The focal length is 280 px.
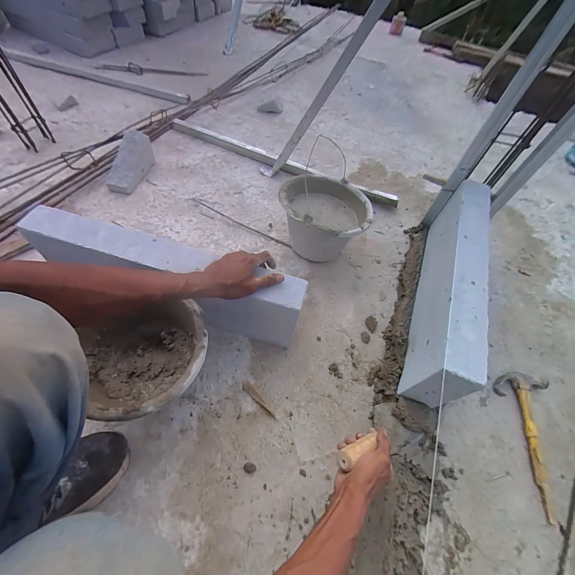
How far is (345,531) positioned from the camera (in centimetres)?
36.0

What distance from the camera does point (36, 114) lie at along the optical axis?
3.180ft

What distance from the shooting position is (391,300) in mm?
788

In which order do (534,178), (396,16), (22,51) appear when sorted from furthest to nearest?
1. (396,16)
2. (22,51)
3. (534,178)

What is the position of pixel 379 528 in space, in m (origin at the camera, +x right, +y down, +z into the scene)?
(0.163, 0.431, 0.498)

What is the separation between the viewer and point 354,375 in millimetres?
667

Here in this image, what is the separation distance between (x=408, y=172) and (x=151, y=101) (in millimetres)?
1193

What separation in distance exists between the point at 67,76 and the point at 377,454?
6.242 ft

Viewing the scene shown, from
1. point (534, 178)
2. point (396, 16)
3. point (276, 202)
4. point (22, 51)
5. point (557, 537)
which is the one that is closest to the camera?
point (557, 537)

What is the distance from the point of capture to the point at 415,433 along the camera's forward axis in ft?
1.946

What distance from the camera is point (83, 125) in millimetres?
1107

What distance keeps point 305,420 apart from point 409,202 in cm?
83.4

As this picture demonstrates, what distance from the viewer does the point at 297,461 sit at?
0.562 m

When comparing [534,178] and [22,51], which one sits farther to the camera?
[22,51]

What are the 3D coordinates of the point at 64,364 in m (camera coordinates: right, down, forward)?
(-0.197, 0.068, 0.247)

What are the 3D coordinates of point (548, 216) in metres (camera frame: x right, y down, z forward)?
(0.978, -0.264, 1.044)

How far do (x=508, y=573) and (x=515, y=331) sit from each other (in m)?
0.529

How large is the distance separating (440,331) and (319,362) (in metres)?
0.275

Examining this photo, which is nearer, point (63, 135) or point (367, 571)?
point (367, 571)

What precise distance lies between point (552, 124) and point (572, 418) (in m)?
0.697

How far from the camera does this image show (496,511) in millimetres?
550

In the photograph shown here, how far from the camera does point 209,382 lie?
62.8 centimetres

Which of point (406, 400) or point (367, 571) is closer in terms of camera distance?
point (367, 571)
